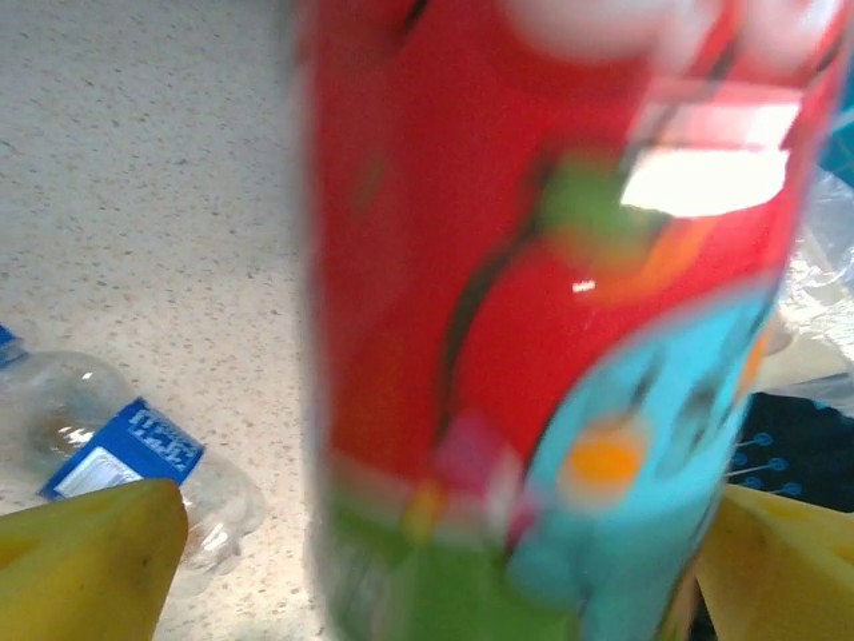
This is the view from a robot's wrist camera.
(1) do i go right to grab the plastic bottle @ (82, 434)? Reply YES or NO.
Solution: NO
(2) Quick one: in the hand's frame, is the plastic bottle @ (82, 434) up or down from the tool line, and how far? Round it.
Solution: Move the gripper 3 in down.
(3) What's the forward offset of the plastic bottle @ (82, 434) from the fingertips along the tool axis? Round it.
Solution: I'd say 4 in.
